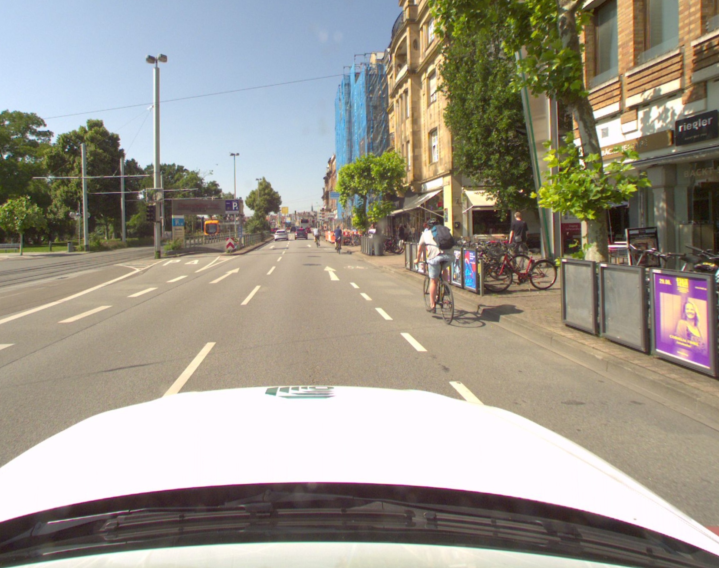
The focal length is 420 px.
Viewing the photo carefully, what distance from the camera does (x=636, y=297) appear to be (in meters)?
5.37

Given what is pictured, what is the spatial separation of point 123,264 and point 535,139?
67.5 feet

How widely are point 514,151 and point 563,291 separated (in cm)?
1389

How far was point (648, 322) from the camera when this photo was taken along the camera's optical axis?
5303mm

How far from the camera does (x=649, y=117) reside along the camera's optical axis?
10.7 meters

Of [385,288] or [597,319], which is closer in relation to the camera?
[597,319]

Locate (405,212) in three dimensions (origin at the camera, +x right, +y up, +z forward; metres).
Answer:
(3.30, 5.46, 32.67)

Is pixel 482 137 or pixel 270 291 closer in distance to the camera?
pixel 270 291

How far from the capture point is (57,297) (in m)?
10.5

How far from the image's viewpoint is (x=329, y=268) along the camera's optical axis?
16.7 meters

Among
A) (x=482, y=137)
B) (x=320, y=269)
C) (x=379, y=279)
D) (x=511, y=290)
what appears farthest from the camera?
(x=482, y=137)

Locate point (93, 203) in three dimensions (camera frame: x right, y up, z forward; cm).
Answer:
(-3055, 886, 4352)

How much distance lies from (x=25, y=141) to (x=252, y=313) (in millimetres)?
69059

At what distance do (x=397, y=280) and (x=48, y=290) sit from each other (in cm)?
1099

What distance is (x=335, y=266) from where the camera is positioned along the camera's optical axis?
17315 mm

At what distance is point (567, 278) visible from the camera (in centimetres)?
660

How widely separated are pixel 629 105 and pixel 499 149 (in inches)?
316

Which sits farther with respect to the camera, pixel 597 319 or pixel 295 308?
pixel 295 308

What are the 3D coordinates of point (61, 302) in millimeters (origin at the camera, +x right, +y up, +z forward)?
(-7527, -502, 9746)

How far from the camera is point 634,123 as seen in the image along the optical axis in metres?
11.1

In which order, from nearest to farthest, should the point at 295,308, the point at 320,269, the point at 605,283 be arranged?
the point at 605,283, the point at 295,308, the point at 320,269

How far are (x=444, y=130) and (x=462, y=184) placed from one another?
3158 mm

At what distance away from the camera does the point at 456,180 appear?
23.1 m
